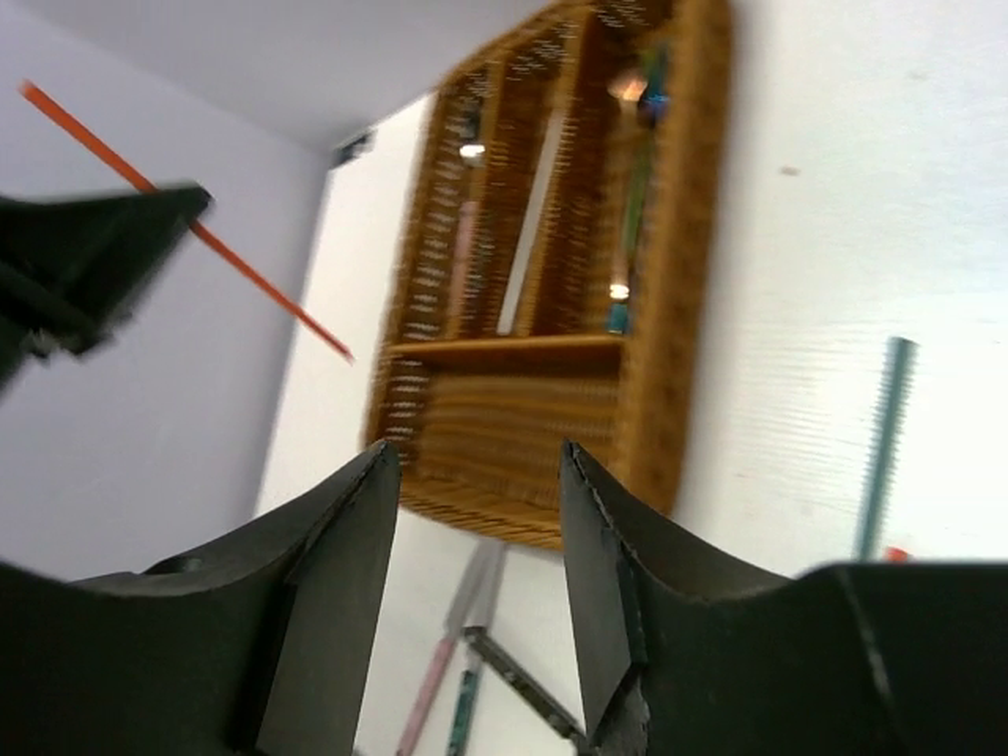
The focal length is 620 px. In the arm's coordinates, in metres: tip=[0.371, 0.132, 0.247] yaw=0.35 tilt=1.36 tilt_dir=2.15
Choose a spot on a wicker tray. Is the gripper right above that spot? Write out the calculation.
Wicker tray: pixel (478, 405)
Spot straight below the gripper: (849, 542)
Offset right in the picture: about -0.269 m
Offset up in the picture: about 0.139 m
Picture right, in the arm's axes = (cos(yaw), sin(yaw)) = (cos(0.35), sin(0.35)) = (0.939, 0.343)
Picture up, in the arm's axes = (-sin(yaw), cos(yaw)) = (-0.343, 0.939)
Move = offset right * picture right + offset up * picture up = -0.269 * (0.939, 0.343) + 0.139 * (-0.343, 0.939) = (-0.300, 0.038) m
Goal = tip + move = (0.371, 0.132) + (-0.300, 0.038) = (0.071, 0.170) m
Length of the move = sqrt((-0.300)^2 + 0.038^2) = 0.302 m
Lined up (within 0.02 m)? 0.302 >= 0.02, so no
